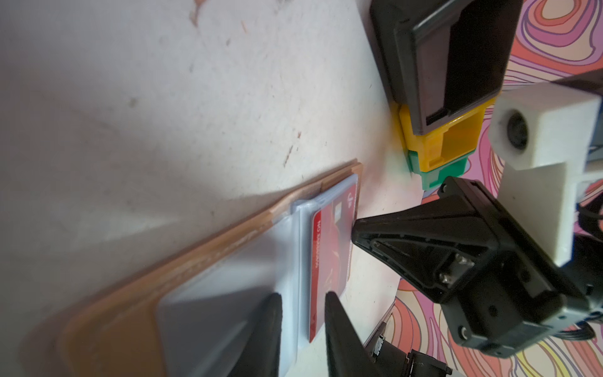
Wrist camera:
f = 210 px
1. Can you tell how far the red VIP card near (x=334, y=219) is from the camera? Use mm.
About 122mm
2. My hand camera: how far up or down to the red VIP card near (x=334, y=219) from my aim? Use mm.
16mm up
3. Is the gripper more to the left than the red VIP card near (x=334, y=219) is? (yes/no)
Yes
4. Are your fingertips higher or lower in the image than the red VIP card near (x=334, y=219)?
Lower
